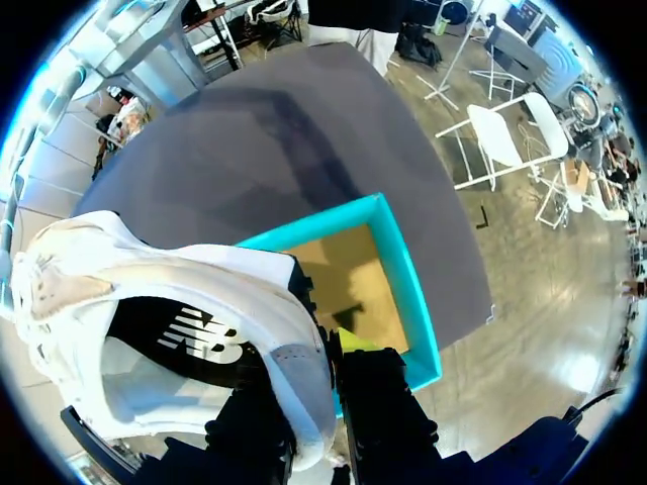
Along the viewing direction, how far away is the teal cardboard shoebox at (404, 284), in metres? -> approx. 0.308 metres
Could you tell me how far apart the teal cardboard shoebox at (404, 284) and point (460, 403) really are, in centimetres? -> approx. 161.4 centimetres
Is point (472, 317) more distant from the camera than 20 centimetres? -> yes
